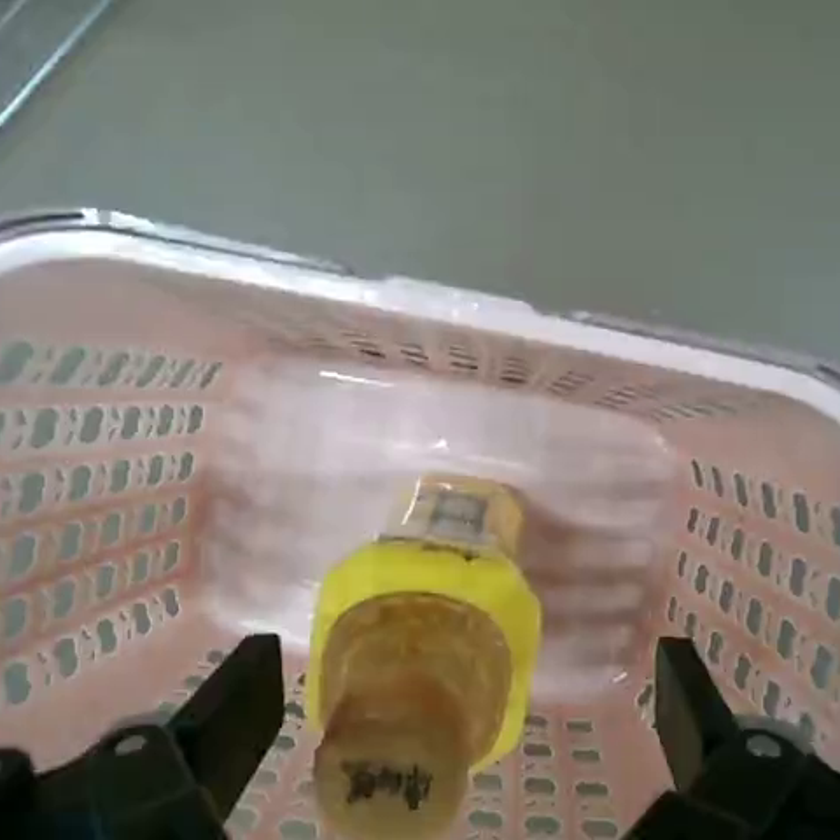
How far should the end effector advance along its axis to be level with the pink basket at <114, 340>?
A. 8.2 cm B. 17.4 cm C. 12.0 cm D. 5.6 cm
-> A. 8.2 cm
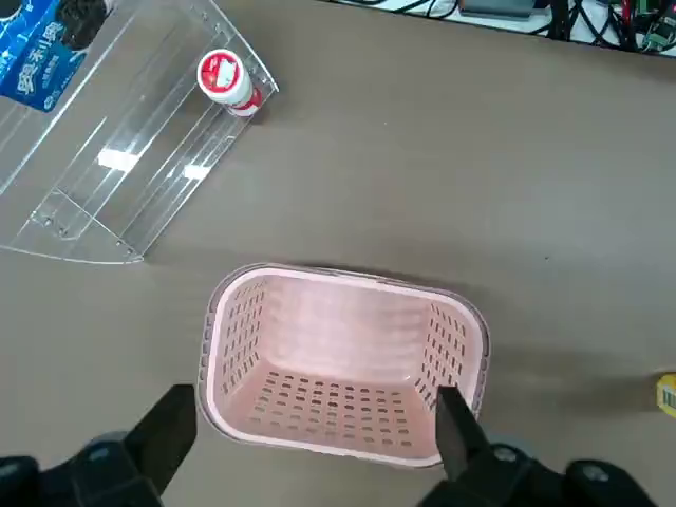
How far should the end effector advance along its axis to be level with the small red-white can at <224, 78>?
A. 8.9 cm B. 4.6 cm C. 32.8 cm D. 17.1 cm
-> C. 32.8 cm
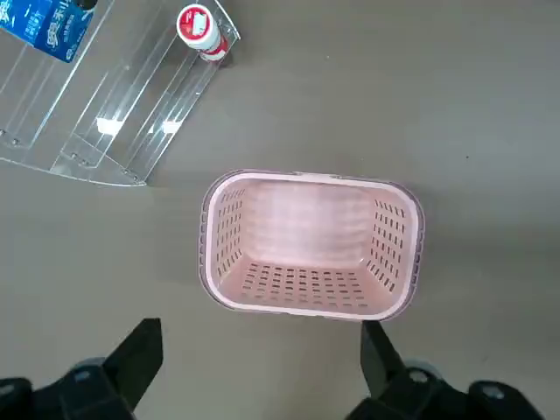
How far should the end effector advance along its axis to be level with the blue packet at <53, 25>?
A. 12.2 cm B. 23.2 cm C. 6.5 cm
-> B. 23.2 cm
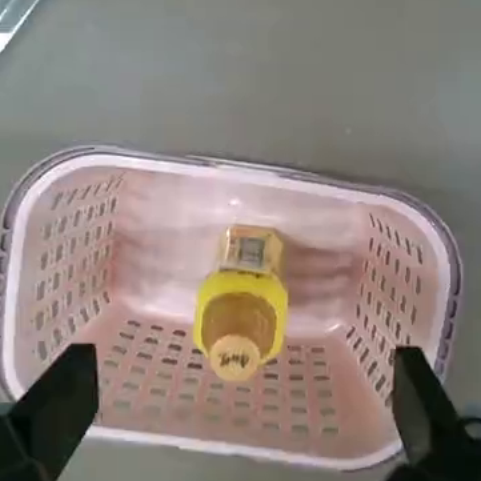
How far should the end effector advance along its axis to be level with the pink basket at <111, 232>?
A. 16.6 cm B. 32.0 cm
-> B. 32.0 cm
